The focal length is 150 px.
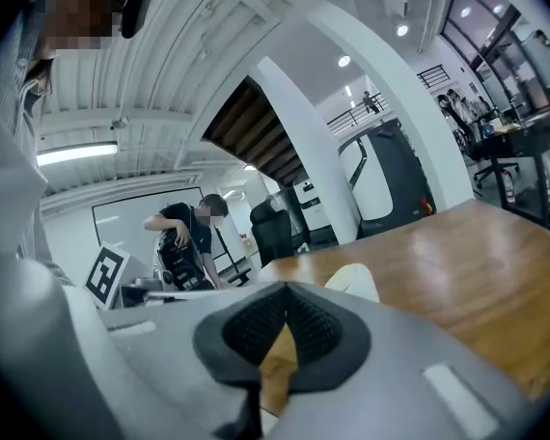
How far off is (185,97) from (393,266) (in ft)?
8.40

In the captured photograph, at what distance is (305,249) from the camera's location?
1939mm

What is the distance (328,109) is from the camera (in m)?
5.14

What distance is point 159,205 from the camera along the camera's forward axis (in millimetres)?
1295

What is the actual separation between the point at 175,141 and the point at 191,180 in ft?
3.89

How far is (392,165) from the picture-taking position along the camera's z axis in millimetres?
967

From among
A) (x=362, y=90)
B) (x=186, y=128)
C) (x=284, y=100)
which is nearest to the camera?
(x=284, y=100)

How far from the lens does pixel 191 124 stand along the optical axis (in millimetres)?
1725

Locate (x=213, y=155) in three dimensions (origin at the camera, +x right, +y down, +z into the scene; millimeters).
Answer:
(-1358, -1378, 2899)

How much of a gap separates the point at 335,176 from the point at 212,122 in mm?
2148

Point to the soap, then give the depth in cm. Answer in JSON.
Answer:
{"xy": [354, 279], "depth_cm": 23.9}

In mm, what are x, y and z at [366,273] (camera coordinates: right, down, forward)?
(169, 104, 237)

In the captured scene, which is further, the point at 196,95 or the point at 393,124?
the point at 196,95

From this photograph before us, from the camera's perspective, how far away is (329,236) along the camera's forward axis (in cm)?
194.8

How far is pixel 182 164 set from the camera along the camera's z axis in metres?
2.44

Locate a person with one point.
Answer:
[185,237]

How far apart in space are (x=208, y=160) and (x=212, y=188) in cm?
87.8

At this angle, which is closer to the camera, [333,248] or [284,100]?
[333,248]

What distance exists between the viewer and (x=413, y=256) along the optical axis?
27.3cm
